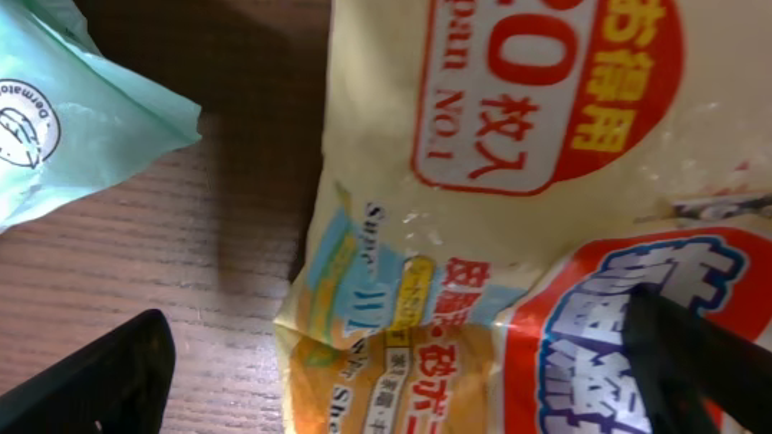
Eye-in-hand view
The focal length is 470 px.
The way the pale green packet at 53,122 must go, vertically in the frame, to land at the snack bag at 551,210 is down.
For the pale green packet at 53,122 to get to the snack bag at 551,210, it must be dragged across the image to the right.
